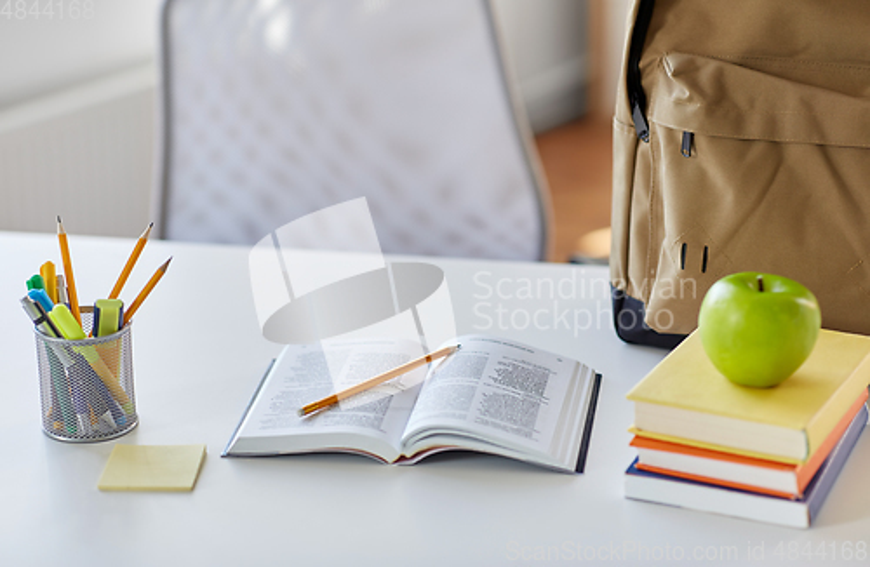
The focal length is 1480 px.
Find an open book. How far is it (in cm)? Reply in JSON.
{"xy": [425, 402], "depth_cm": 109.3}
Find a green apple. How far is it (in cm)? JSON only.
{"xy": [759, 327], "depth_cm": 98.7}
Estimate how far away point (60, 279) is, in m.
1.127
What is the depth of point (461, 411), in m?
1.070
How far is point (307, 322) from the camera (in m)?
1.316
